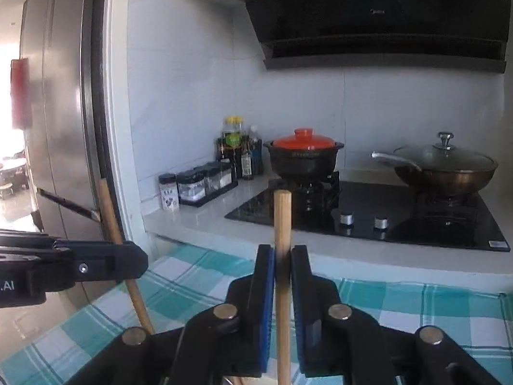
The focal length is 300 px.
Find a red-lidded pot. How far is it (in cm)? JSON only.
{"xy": [305, 154], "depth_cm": 83.2}
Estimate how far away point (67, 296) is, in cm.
136.5
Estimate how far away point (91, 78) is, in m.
0.690
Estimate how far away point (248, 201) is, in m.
0.924
